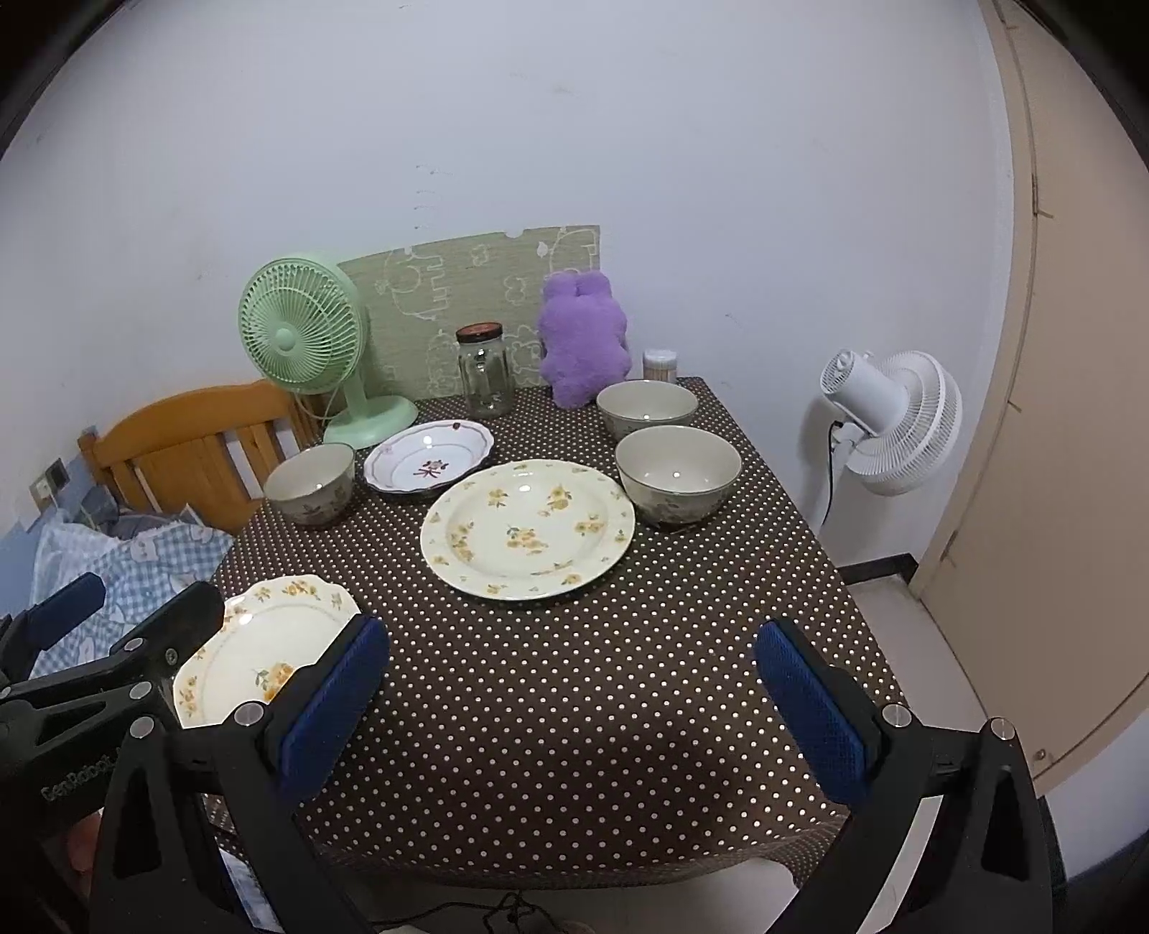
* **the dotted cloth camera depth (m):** 0.271
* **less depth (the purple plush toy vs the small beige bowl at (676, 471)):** small beige bowl
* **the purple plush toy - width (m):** 0.128
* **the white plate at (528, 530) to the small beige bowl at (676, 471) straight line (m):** 0.167
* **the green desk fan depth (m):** 0.461
